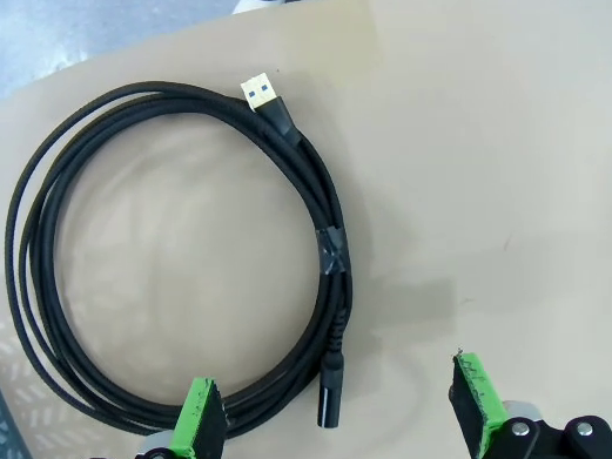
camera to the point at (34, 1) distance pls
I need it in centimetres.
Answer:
~93.4 cm.
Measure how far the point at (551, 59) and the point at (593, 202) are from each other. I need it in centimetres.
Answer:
~8.6 cm.
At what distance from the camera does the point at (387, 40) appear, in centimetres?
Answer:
~19.2 cm.
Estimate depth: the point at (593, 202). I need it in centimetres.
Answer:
~20.7 cm.
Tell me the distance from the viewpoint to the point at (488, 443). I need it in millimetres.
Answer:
~92 mm.
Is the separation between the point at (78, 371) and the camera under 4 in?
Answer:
No.
